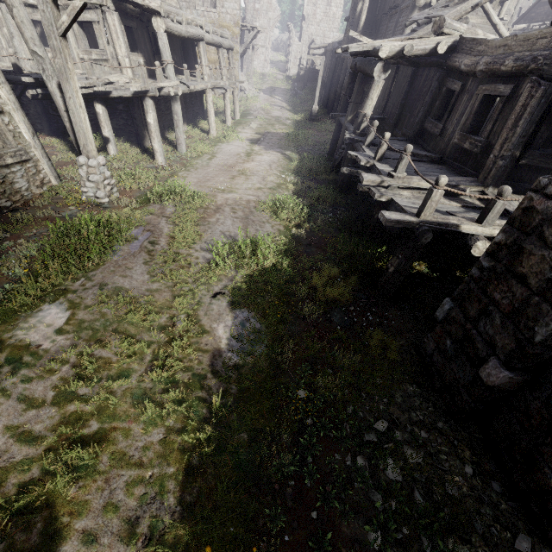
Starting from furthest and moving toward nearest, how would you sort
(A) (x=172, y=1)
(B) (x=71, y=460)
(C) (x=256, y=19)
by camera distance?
(C) (x=256, y=19) > (A) (x=172, y=1) > (B) (x=71, y=460)

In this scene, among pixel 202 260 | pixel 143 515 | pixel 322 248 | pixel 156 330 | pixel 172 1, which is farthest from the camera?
pixel 172 1

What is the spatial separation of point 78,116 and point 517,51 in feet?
35.4

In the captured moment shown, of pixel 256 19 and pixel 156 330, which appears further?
pixel 256 19

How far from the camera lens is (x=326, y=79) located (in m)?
32.8

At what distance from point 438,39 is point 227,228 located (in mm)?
9274

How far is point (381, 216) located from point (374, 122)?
5.34 m

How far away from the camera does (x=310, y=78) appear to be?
1858 inches

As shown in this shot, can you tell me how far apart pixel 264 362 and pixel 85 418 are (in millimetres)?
2429

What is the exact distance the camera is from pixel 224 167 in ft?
39.6

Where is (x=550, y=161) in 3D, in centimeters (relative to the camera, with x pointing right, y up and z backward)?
(649, 270, -652)

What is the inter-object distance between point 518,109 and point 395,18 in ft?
70.6

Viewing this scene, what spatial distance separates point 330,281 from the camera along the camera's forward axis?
641 centimetres

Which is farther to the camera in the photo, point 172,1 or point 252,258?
point 172,1

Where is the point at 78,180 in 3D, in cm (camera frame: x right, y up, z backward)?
(-686, 330, -956)

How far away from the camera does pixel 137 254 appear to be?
6227mm

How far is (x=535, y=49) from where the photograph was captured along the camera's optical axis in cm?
588

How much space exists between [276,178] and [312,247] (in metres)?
5.32

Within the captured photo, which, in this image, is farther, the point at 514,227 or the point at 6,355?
the point at 6,355

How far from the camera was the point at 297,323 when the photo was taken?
5.32 metres

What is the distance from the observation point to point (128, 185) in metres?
9.34

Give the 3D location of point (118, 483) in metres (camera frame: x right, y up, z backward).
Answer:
(-1.69, -2.22, -2.96)

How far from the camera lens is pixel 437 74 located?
9469 millimetres
